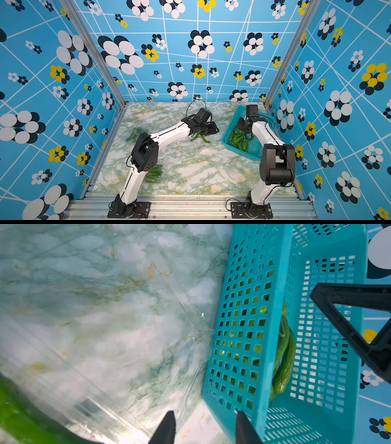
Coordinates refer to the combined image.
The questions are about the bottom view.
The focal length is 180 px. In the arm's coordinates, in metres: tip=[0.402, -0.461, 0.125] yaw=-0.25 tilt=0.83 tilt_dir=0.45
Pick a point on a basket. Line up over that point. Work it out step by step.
Basket: at (248, 323)
Going straight down, the gripper lands at: (134, 378)
Error right in the image ≈ 0.077 m
Error up in the image ≈ 0.049 m
Image right, in the arm's axes = (cos(yaw), sin(yaw)) = (cos(-0.25), sin(-0.25)) = (0.969, -0.247)
Image up, in the arm's axes = (-sin(yaw), cos(yaw)) = (0.247, 0.969)
Move = error right · image right + error up · image up = 0.077 · (0.969, -0.247) + 0.049 · (0.247, 0.969) = (0.087, 0.028) m
Target = tip + move = (0.402, -0.461) + (0.087, 0.028) = (0.489, -0.433) m
Distance to move = √(0.087² + 0.028²) = 0.091 m
Lined up before moving (within 0.02 m)? 0.091 ≥ 0.02, so no
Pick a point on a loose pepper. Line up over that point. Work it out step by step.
Loose pepper: at (19, 416)
Going straight down, the gripper lands at: (134, 378)
Error right in the image ≈ -0.076 m
Error up in the image ≈ -0.005 m
Image right, in the arm's axes = (cos(yaw), sin(yaw)) = (cos(-0.25), sin(-0.25)) = (0.969, -0.247)
Image up, in the arm's axes = (-sin(yaw), cos(yaw)) = (0.247, 0.969)
Move = error right · image right + error up · image up = -0.076 · (0.969, -0.247) + (-0.005) · (0.247, 0.969) = (-0.075, 0.014) m
Target = tip + move = (0.402, -0.461) + (-0.075, 0.014) = (0.327, -0.447) m
Distance to move = √((-0.075)² + 0.014²) = 0.076 m
Lined up before moving (within 0.02 m)? 0.076 ≥ 0.02, so no
